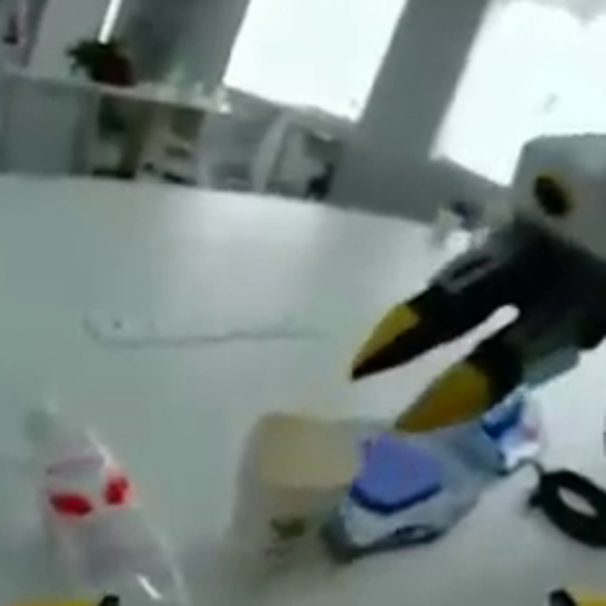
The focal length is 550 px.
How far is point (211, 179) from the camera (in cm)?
283.1
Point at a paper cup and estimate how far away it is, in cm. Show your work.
Location: (301, 459)
Opposite edges: (240, 479), (339, 498)
Apparent size = √((339 − 240)² + (498 − 479)²) = 101 px
Physical size ≈ 5.9 cm
Distance from the camera = focal length × physical size ÷ apparent size = 550 × 5.9 ÷ 101 = 32.1 cm
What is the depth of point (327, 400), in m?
0.544
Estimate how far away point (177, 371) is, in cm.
50.1
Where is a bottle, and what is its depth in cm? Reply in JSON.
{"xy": [110, 550], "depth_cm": 25.4}
